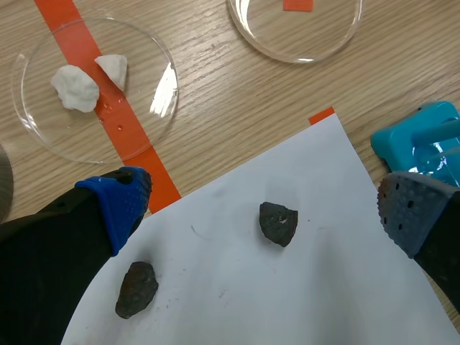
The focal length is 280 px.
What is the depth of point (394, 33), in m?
0.199
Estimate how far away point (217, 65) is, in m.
0.181
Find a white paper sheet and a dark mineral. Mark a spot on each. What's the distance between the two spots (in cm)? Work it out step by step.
White paper sheet: at (287, 302), depth: about 17.5 cm
Dark mineral: at (278, 223), depth: about 16.0 cm
Difference in the image plane: about 5.2 cm
Depth difference = 17.5 - 16.0 = 1.5 cm
Straight-line distance = sqrt(difference in the image plane^2 + depth difference^2) = sqrt(5.2^2 + 1.5^2) = 5.4 cm
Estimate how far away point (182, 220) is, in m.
0.170
